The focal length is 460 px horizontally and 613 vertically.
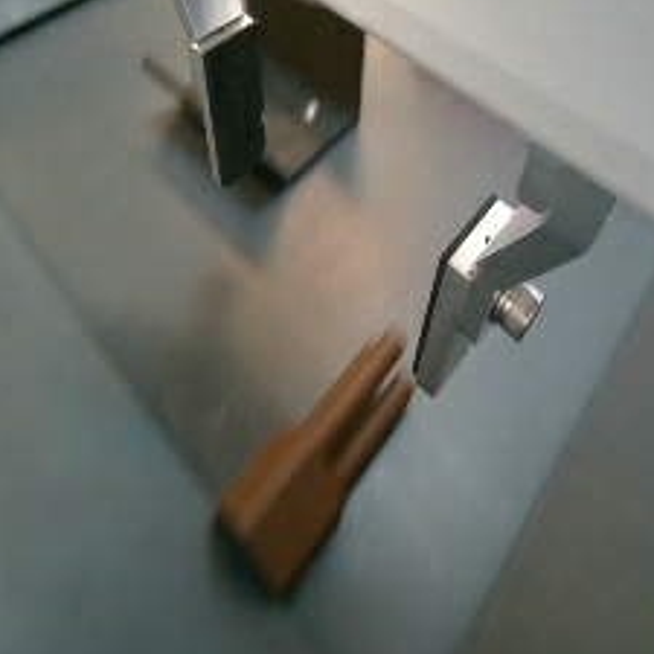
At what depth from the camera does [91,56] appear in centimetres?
38.5

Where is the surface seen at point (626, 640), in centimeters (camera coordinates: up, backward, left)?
(-7.5, -14.6, -9.5)

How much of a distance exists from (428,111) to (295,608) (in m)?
0.287

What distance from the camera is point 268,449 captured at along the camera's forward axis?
196 millimetres

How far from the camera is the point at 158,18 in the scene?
0.416m

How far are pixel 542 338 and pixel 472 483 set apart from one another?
3.28 inches

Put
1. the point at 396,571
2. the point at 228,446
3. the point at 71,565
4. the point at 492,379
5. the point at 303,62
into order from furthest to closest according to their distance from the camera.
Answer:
the point at 303,62 → the point at 492,379 → the point at 228,446 → the point at 396,571 → the point at 71,565

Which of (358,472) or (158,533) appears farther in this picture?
(358,472)

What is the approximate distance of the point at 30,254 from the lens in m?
0.266

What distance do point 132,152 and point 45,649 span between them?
272 mm

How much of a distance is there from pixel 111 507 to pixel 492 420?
0.182 meters

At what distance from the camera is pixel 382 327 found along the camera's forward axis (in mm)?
262

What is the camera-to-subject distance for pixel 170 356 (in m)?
0.249

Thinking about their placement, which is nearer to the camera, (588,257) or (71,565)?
(71,565)

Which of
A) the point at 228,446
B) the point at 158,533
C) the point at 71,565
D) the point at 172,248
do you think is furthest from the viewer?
the point at 172,248

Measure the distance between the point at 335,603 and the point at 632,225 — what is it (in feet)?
0.867

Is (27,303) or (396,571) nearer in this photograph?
(396,571)

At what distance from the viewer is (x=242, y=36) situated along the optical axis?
158mm

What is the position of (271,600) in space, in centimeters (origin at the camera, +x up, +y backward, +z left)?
(-8.4, -18.2, 2.3)

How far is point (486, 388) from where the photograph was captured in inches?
9.66

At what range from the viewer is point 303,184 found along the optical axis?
31.5cm

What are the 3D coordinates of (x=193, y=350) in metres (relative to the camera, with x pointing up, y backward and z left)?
(-0.010, -0.251, 0.075)

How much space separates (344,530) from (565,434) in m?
0.120
